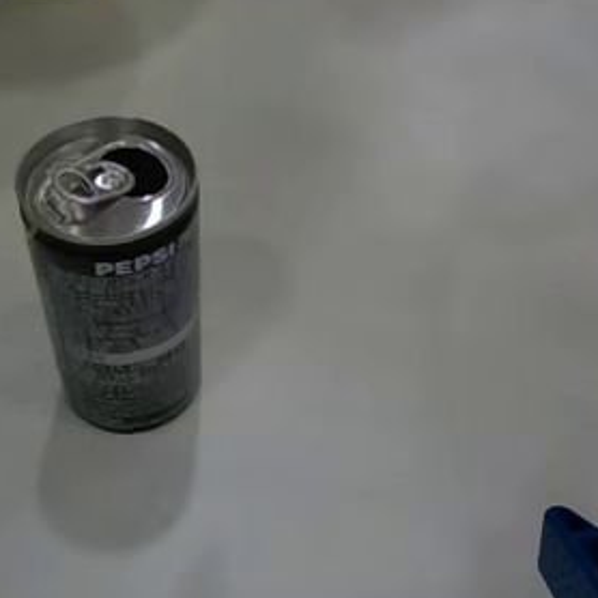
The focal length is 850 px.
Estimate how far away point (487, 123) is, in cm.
42.2
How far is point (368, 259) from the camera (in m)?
0.363
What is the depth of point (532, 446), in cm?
30.8
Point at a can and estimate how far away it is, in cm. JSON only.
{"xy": [112, 233], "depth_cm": 23.1}
